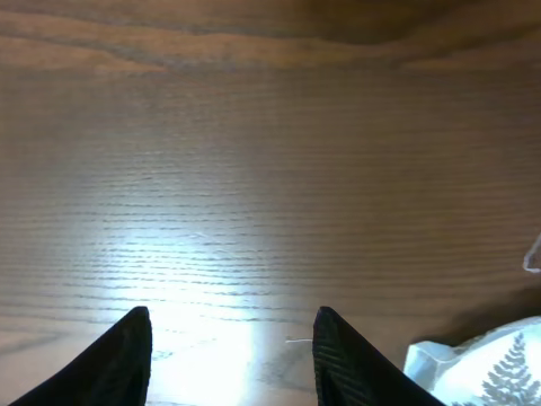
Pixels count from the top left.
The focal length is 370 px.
How far the fingers are from the leaf-print cloth at (524, 365)?
[A] 0.139 metres
[B] 0.253 metres
[B]
